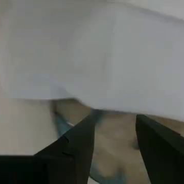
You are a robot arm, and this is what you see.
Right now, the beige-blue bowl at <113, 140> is 0.092 metres from the gripper tips.
